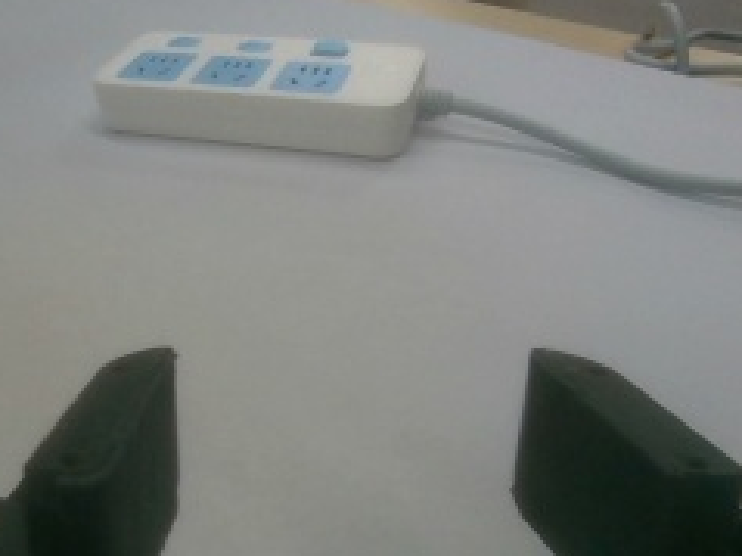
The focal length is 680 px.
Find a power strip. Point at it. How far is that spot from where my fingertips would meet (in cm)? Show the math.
Where the fingertips would meet: at (341, 390), depth ≈ 11.2 cm
Power strip: at (296, 94), depth ≈ 32.2 cm
Forward = object depth - fingertip depth = 32.2 - 11.2 = 21.0 cm
Right of the fingertips ≈ -0.5 cm
Down from the fingertips ≈ -12.9 cm
Total distance = √(forward² + right² + down²) = √(21.0² + (-0.5)² + (-12.9)²) = 24.7 cm
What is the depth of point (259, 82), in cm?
33.3
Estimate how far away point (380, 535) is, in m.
0.193
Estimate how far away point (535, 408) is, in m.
0.094
